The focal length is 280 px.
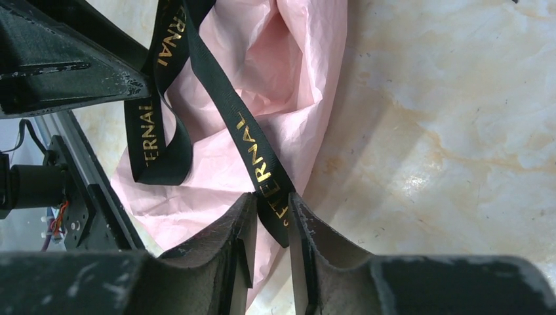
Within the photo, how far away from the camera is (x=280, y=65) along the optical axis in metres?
0.169

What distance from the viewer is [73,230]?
40.4 cm

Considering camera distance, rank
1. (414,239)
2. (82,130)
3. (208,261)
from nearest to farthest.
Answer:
(208,261), (414,239), (82,130)

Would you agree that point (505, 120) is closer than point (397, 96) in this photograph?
Yes

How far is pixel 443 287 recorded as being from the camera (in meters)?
0.031

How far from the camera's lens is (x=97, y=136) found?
39.9 cm

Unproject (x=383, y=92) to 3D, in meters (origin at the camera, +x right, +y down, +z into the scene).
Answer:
(0.063, -0.040, 0.170)

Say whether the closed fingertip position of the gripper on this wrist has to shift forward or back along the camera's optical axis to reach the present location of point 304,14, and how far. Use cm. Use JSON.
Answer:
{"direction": "back", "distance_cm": 2.1}

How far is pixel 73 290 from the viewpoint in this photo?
0.031 meters

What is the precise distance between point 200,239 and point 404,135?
5.05 inches

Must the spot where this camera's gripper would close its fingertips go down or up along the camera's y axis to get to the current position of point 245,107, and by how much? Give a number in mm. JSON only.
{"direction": "up", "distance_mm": 46}

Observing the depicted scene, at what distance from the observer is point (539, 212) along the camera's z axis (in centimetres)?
12.6

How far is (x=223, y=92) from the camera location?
146 mm

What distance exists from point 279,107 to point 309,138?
49 mm

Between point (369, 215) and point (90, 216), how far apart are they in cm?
37.6

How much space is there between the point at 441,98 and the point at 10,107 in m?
0.243

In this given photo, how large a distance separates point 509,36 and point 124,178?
238 millimetres

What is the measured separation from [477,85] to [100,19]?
23.9 cm

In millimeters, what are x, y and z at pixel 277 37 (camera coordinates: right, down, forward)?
(-1, -68, 158)

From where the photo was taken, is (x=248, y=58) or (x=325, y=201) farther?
(x=325, y=201)

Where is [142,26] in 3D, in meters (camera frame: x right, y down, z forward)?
(-0.164, -0.161, 0.340)

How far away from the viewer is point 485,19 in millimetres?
142

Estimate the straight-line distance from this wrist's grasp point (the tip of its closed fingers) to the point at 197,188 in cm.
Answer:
5.7

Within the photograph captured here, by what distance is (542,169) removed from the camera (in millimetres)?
127

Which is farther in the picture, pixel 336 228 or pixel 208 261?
pixel 336 228

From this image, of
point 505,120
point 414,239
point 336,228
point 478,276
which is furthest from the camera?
point 336,228

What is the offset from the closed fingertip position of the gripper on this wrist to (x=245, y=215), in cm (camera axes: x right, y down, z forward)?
(-0.9, 0.1, -4.0)
